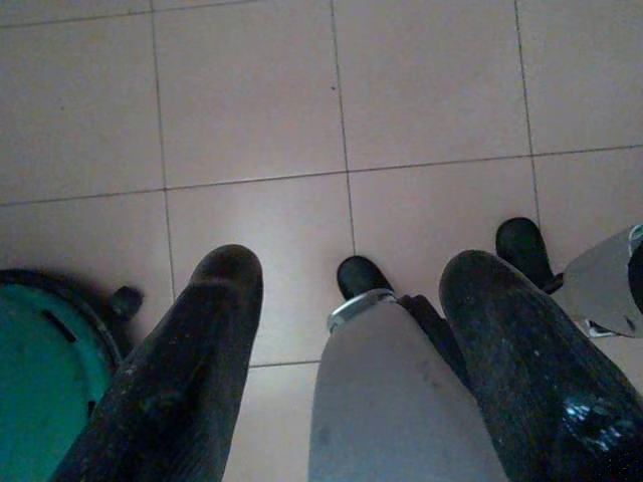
I want the one farther from the camera, point (217,445) or point (451,318).
Answer: point (451,318)
How far is point (251,200) from me, looking through this camera (cm)? Digits only.
Answer: 64.3
Compare point (193,336) with point (488,21): which one is closer to the camera?
Answer: point (193,336)
